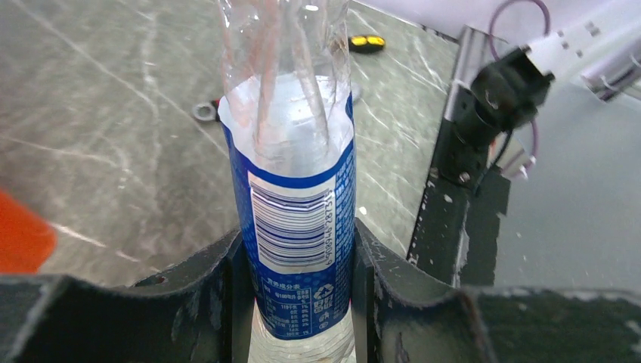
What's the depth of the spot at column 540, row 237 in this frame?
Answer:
46.6 cm
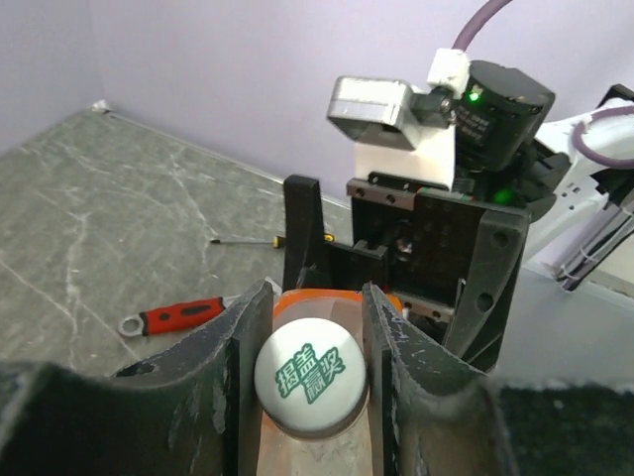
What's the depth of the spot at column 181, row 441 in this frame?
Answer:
6.2 cm
